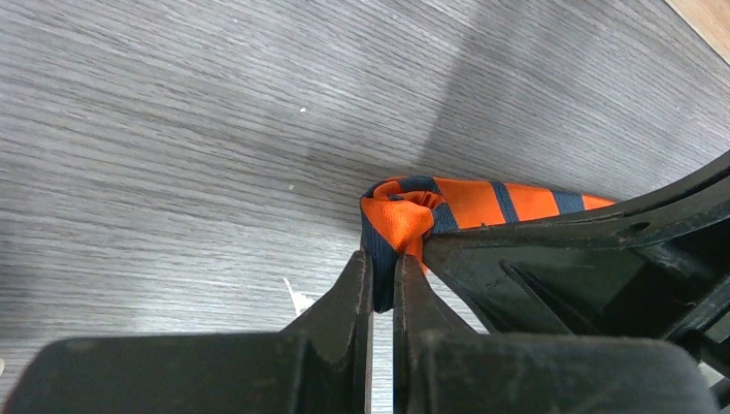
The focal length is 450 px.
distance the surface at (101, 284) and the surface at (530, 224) 153 mm
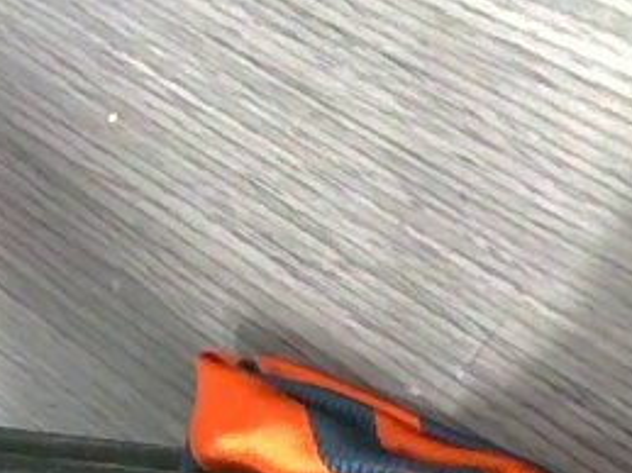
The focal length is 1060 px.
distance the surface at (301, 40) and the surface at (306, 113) 10 mm
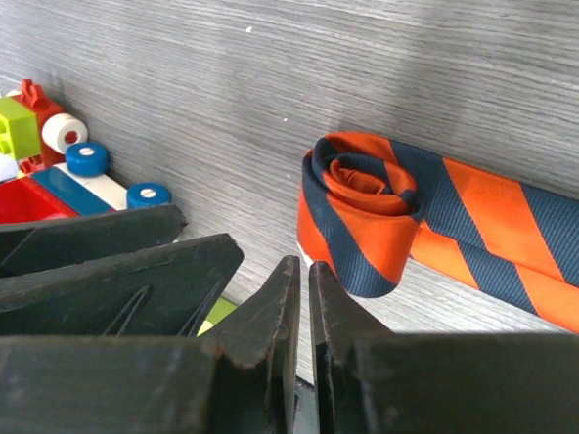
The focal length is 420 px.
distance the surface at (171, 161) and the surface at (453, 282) 186 mm
